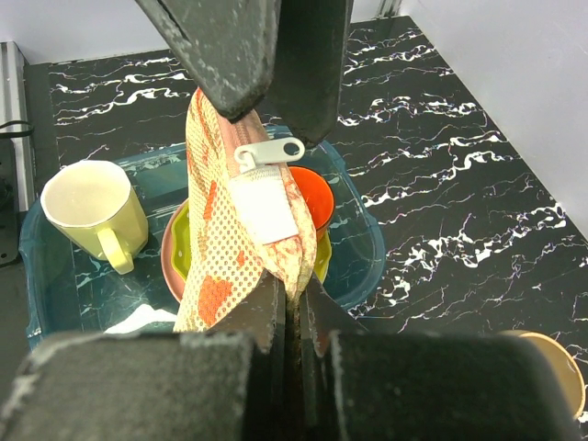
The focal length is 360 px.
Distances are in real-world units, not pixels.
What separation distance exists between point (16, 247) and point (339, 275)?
39.6cm

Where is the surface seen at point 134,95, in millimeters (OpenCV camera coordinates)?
(-261, -207, 572)

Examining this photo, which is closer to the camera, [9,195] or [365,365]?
[365,365]

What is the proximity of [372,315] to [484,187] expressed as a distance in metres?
0.293

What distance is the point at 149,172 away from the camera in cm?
43.3

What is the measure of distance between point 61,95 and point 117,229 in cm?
33.8

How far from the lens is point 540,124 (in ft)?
1.854

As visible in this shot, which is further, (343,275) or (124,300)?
(343,275)

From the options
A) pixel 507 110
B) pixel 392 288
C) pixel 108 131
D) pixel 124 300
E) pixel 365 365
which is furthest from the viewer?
pixel 507 110

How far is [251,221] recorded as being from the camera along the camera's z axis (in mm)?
109

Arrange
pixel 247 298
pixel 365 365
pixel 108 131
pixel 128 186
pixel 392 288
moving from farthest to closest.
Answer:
1. pixel 108 131
2. pixel 392 288
3. pixel 128 186
4. pixel 247 298
5. pixel 365 365

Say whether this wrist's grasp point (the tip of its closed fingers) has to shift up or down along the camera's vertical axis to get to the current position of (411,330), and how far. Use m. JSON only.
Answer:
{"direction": "down", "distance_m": 0.113}

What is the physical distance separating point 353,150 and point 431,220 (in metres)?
0.161

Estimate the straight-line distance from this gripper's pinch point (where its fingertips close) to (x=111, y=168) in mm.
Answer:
306

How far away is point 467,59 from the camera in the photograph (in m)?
0.660

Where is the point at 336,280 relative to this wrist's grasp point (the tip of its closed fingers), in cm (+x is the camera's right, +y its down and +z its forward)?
(5.2, 5.3, 31.7)

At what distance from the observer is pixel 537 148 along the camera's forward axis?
58.0 cm

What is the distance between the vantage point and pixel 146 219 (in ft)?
1.403

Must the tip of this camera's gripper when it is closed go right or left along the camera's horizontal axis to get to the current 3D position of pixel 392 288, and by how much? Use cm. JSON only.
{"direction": "right", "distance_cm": 12.6}

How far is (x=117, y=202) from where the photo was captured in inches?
15.23

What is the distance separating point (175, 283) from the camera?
40.9 centimetres

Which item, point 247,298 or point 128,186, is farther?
point 128,186

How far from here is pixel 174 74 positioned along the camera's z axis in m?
0.603

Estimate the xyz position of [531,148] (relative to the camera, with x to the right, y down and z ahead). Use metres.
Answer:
(0.389, -0.126, 0.592)

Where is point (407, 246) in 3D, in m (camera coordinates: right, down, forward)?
(0.154, 0.031, 0.503)

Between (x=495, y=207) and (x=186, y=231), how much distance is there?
459mm

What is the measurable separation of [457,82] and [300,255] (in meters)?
0.710
